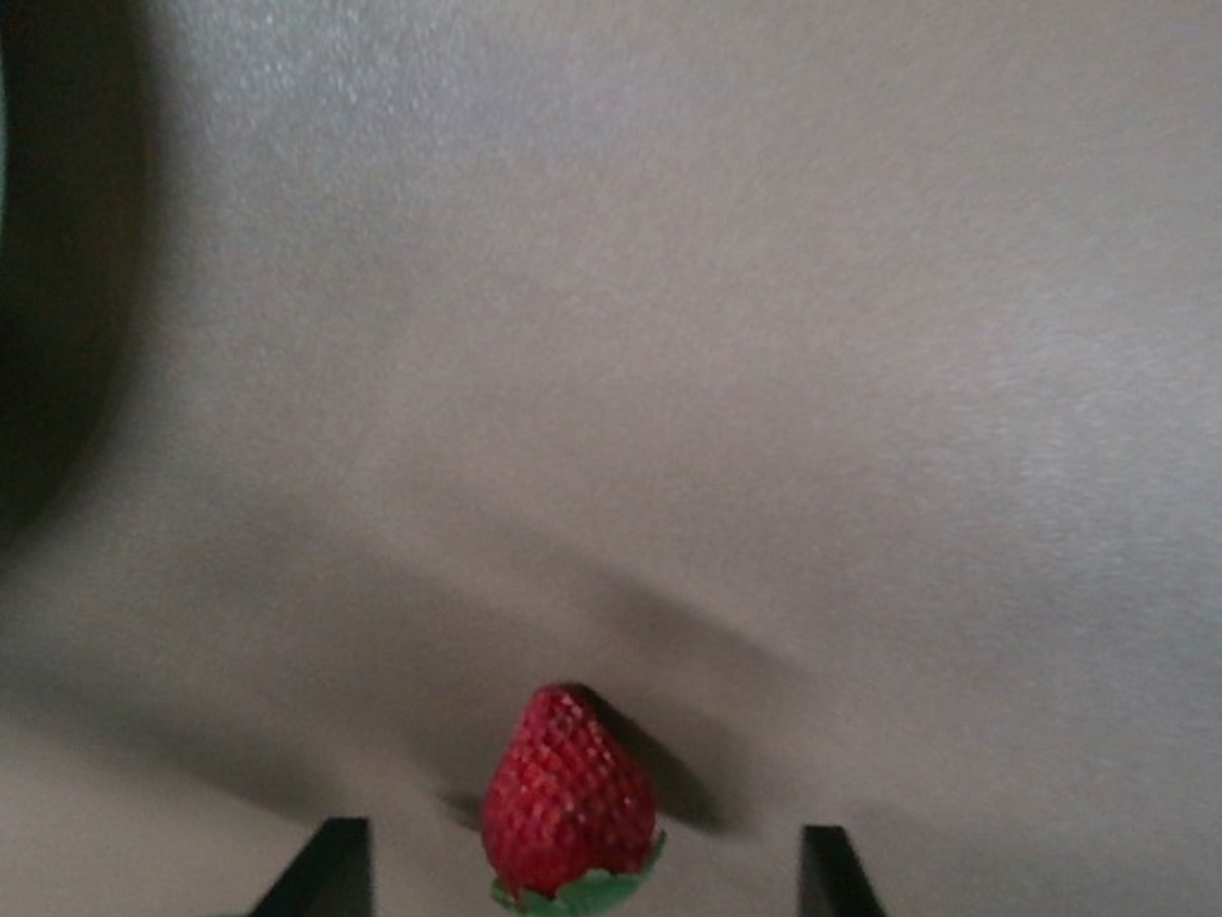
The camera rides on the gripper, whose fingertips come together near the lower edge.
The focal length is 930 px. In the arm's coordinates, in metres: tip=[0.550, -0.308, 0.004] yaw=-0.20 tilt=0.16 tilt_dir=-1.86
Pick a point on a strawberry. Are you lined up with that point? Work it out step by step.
Strawberry: at (568, 801)
Going straight down, the gripper lands at: (585, 892)
Gap right in the image ~ -0.001 m
Gap up in the image ~ 0.023 m
Image right, in the arm's axes = (cos(yaw), sin(yaw)) = (cos(-0.20), sin(-0.20)) = (0.980, -0.199)
Image up, in the arm's axes = (-sin(yaw), cos(yaw)) = (0.199, 0.980)
Move = gap right * image right + gap up * image up = -0.001 * (0.980, -0.199) + 0.023 * (0.199, 0.980) = (0.004, 0.023) m
New position = tip + move = (0.550, -0.308) + (0.004, 0.023) = (0.554, -0.285) m
Distance to move = sqrt(0.004**2 + 0.023**2) = 0.023 m
Lined up (within 0.02 m)? 0.023 >= 0.02, so no
